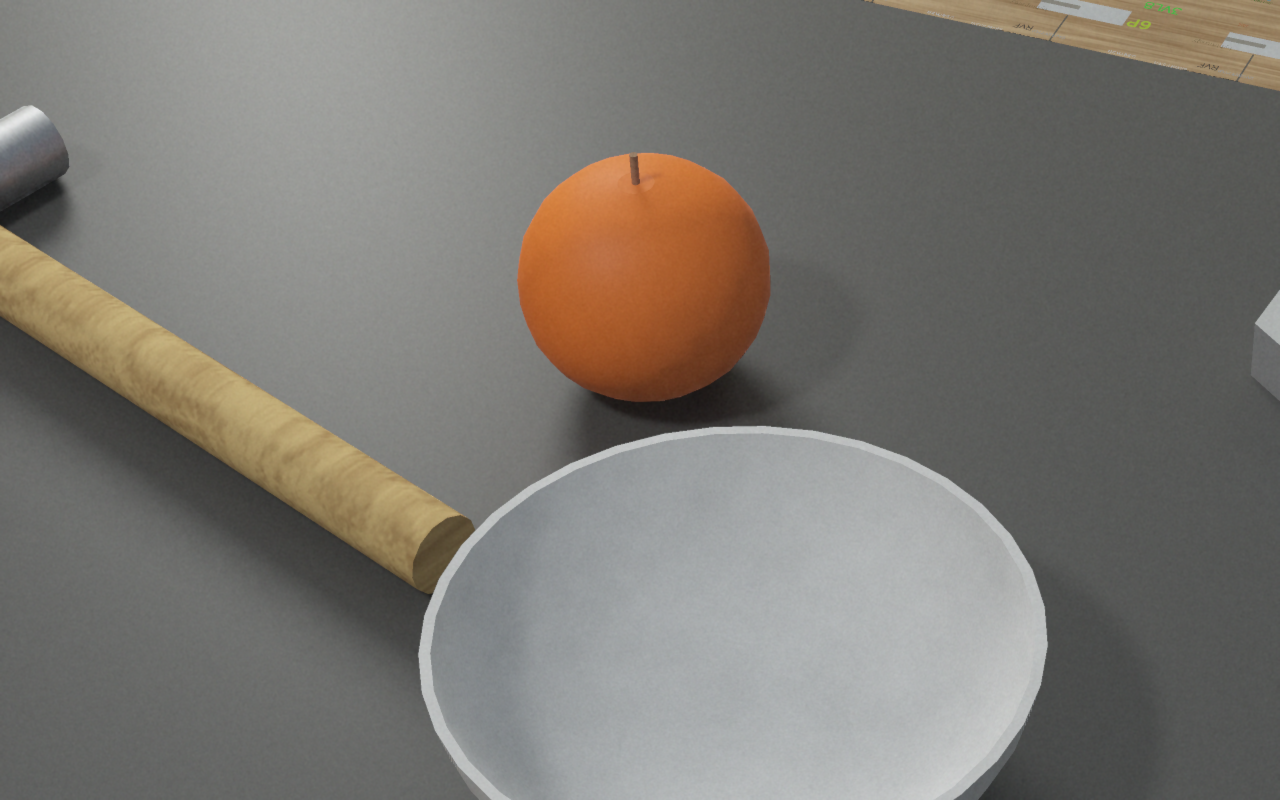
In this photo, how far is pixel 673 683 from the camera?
79.5 centimetres

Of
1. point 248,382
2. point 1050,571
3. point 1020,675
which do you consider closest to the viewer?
point 1020,675

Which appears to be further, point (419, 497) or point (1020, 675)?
point (419, 497)

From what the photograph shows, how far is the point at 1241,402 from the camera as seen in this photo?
87.4cm

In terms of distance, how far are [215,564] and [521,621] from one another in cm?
11.3

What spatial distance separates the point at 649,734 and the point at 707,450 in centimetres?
8.1

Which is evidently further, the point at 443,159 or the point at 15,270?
the point at 443,159

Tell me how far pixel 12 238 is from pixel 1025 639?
1.240 ft

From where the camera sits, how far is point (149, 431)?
0.900 metres

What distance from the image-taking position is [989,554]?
2.520ft

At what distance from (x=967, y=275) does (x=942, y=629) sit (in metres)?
0.182

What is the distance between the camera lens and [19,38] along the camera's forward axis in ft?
3.544

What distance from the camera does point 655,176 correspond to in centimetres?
86.3

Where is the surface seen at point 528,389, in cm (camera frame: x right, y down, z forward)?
(-3.5, -0.3, 90.2)

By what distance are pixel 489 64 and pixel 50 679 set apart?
32.0 centimetres

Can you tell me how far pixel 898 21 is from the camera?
104.6cm

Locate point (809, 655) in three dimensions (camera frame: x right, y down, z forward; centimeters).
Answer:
(4.6, 7.0, 79.8)

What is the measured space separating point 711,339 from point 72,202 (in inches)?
10.29

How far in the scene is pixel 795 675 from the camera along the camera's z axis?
2.605 ft

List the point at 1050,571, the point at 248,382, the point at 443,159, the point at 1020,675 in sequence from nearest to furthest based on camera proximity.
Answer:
the point at 1020,675, the point at 1050,571, the point at 248,382, the point at 443,159

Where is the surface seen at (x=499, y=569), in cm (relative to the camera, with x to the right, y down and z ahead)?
(-3.8, 4.6, 78.4)

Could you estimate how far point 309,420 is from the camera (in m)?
0.863

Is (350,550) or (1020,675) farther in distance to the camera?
(350,550)
